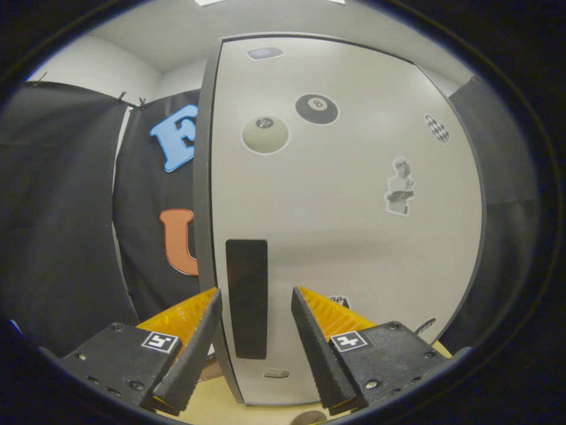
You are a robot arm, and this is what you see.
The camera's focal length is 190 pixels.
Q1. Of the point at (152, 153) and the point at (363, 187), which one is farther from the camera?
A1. The point at (152, 153).

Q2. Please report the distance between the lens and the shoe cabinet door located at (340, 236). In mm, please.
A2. Around 167 mm.

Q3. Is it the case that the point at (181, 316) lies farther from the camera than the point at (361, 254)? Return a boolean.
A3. False

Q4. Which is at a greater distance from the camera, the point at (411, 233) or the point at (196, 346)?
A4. The point at (411, 233).

